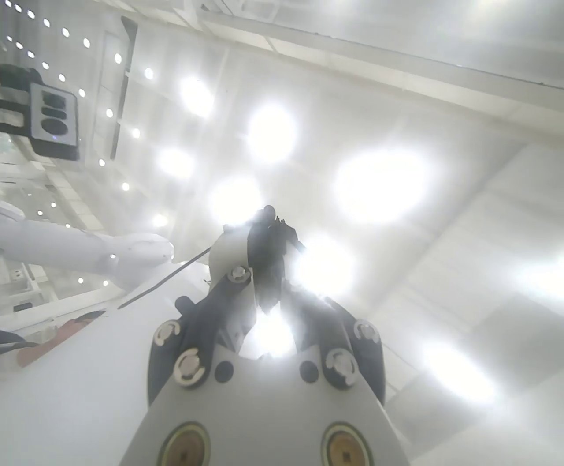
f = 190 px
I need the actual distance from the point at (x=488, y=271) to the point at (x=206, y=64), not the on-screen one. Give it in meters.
approximately 4.04 metres
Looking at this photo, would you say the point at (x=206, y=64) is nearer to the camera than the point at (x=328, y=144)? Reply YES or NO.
NO
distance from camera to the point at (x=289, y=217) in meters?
approximately 2.56 metres
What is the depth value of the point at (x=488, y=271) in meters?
approximately 1.52 metres
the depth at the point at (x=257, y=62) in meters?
approximately 2.47 metres
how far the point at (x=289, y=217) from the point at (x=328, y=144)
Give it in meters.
approximately 0.96 metres
